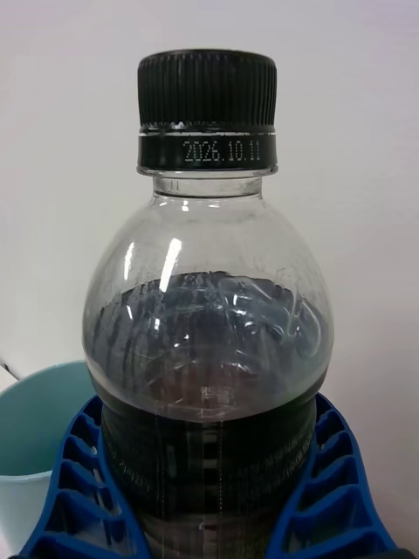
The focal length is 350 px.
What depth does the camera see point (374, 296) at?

Around 0.281 m.

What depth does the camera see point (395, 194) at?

Around 0.248 m.

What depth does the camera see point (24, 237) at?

Around 0.485 m.

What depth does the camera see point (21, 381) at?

Around 0.375 m.

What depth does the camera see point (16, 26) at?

Around 0.353 m.

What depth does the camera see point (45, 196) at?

Around 0.427 m.

